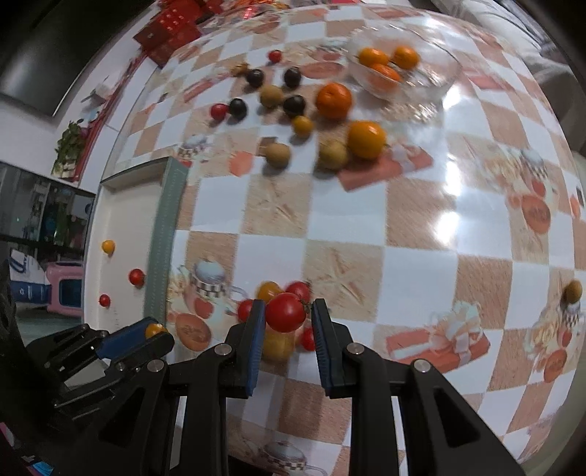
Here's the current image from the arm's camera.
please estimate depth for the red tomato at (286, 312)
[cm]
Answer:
Estimated at 11.5 centimeters.
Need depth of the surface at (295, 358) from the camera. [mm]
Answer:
The camera is 181 millimeters from the surface at (295, 358).
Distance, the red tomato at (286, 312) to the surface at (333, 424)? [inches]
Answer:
Straight line: 5.6 inches.
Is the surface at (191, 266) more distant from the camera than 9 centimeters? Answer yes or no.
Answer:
Yes.
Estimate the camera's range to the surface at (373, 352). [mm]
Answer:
About 77 millimeters.
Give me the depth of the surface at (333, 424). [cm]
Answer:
It's about 15.9 centimeters away.
